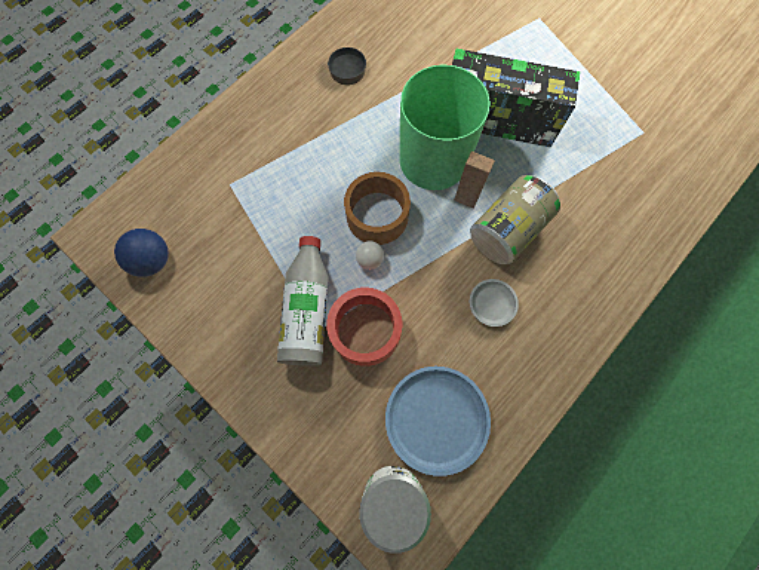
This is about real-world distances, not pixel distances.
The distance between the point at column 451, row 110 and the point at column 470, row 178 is 5 in.
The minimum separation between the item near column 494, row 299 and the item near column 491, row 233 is 1 in.
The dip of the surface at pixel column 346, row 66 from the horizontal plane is 0 degrees.
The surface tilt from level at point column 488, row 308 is 1 degree.
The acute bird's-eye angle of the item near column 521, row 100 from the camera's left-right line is 13 degrees.
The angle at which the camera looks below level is 74 degrees.
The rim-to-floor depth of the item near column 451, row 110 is 5 in.
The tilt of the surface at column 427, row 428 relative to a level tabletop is 0 degrees.
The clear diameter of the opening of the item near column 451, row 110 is 4 in.
